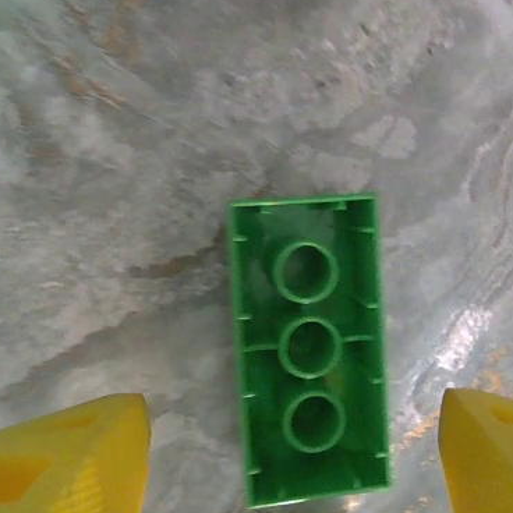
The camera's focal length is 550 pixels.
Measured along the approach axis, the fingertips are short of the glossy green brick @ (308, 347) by 3 centimeters.
